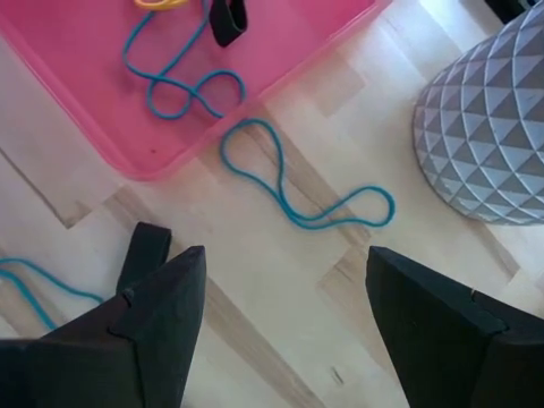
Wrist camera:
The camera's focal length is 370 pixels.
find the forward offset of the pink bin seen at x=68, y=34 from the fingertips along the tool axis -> 162 mm
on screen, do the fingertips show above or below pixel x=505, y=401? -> above
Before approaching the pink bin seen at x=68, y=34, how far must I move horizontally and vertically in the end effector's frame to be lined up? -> left: 133 mm, then up: 75 mm
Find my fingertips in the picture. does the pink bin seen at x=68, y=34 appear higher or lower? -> higher
